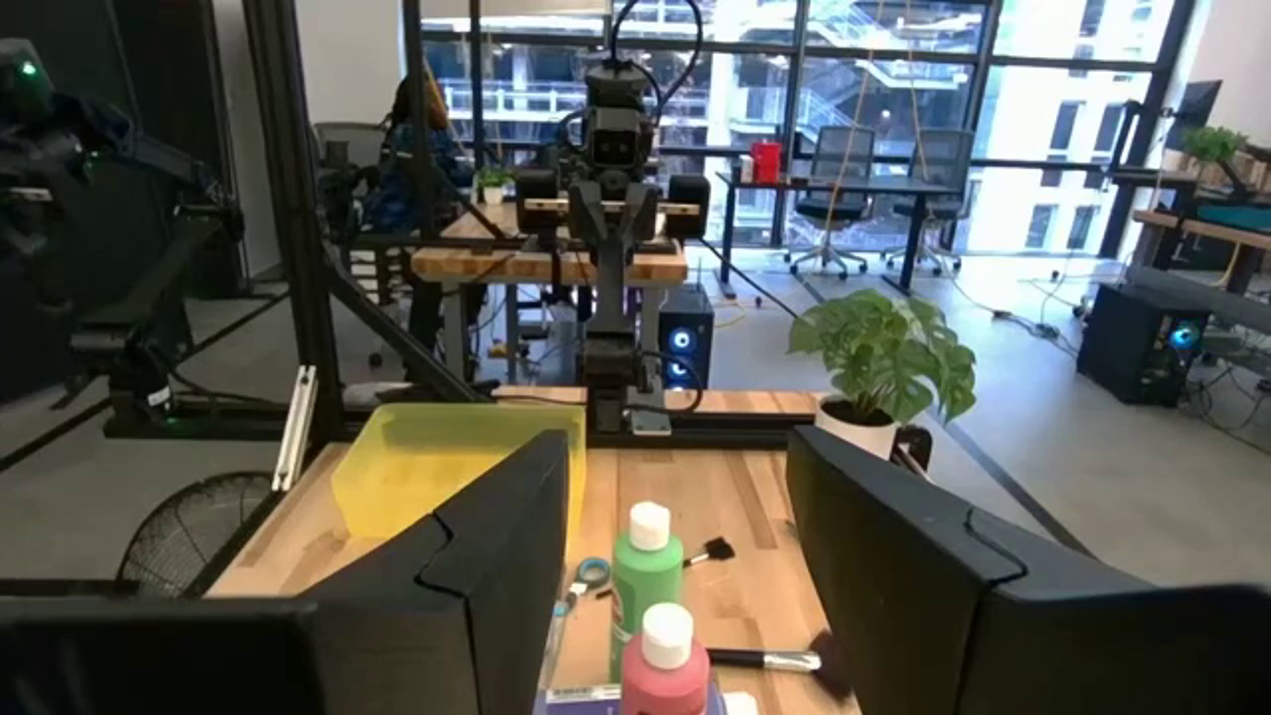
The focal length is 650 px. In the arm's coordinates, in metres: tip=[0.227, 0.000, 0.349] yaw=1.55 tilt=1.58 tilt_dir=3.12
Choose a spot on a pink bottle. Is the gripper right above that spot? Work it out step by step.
Pink bottle: at (664, 656)
Going straight down, the gripper lands: below the picture
Offset right in the picture: about 0.008 m
Offset up in the picture: about 0.172 m
Picture right, in the arm's axes = (cos(yaw), sin(yaw)) = (cos(1.55), sin(1.55)) = (0.021, 1.000)
Picture up, in the arm's axes = (-sin(yaw), cos(yaw)) = (-1.000, 0.021)
Move = offset right * picture right + offset up * picture up = 0.008 * (0.021, 1.000) + 0.172 * (-1.000, 0.021) = (-0.172, 0.012) m
Goal = tip + move = (0.227, 0.000) + (-0.172, 0.012) = (0.055, 0.012) m
Length of the move = sqrt((-0.172)^2 + 0.012^2) = 0.172 m
Lined up (within 0.02 m)? 0.172 >= 0.02, so no
